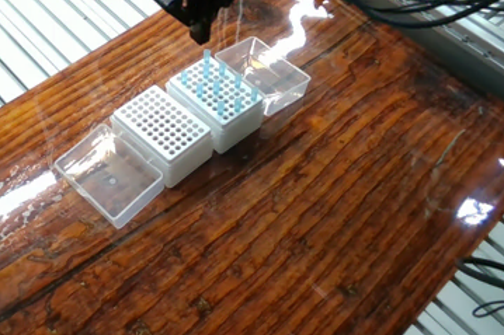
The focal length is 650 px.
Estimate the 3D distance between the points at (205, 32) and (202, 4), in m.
0.054
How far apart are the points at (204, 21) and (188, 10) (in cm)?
2.3
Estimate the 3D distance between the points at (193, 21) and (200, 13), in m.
0.012
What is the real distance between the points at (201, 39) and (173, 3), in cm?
8.8
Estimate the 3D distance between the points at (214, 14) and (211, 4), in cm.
1.7
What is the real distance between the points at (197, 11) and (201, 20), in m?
0.015
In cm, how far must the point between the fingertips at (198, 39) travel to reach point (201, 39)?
1.6
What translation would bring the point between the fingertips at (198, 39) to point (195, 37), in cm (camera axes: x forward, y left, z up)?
-1.9, 0.3, 0.0
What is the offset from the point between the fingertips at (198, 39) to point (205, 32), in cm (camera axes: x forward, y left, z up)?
-1.9, -0.8, 0.5
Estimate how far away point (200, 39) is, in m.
0.749
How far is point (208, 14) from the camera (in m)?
0.726
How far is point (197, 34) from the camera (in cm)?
74.5
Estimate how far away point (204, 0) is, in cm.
69.3
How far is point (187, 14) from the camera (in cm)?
69.9
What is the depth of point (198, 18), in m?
0.717
